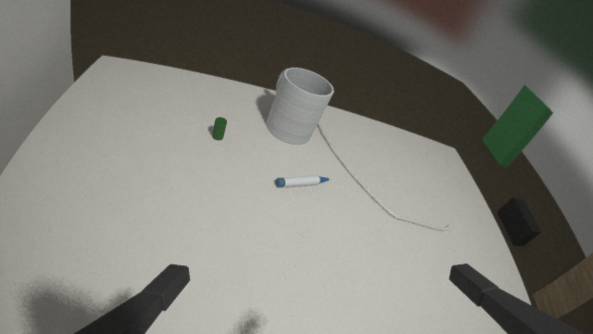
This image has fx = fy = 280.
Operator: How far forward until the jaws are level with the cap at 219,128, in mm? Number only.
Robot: 284
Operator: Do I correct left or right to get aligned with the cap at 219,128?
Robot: left
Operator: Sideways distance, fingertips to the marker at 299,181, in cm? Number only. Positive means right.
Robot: -1.1
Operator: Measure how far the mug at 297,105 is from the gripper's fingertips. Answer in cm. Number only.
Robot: 32.6
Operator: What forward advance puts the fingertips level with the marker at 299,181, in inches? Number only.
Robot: 11.1
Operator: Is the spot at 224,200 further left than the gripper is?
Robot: Yes
